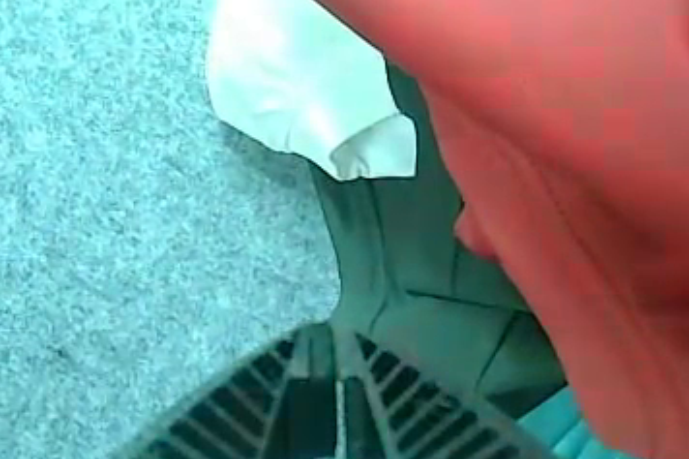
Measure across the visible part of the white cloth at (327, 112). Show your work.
Physical size ≈ 7.3 cm
Opposite edges: (215, 7), (395, 177)
Size in the image = √((395 - 215)² + (177 - 7)²) = 248 px
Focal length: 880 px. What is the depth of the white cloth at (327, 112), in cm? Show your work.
Depth = focal length × physical size / size in the image = 880 × 7.3 / 248 = 25.9 cm
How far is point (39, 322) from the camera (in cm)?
30.2
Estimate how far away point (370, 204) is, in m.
0.270
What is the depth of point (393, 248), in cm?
26.1
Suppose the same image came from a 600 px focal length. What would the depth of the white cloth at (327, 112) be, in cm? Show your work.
Depth = focal length × physical size / size in the image = 600 × 7.3 / 248 = 17.7 cm
